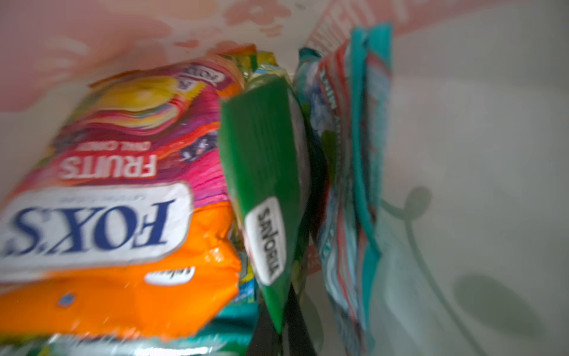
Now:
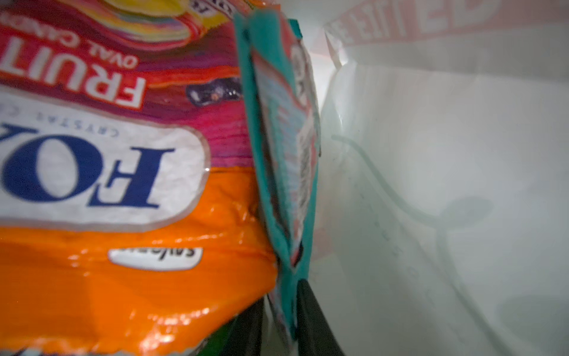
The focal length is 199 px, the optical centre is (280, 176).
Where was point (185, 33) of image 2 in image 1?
[175, 111]
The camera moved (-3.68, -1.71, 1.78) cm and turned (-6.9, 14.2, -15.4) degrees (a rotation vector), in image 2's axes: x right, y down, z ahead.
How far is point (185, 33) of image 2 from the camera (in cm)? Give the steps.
In image 1: (175, 111)
Lens distortion: small, but non-square pixels can throw off triangulation
Depth by eye ≈ 7.5 cm
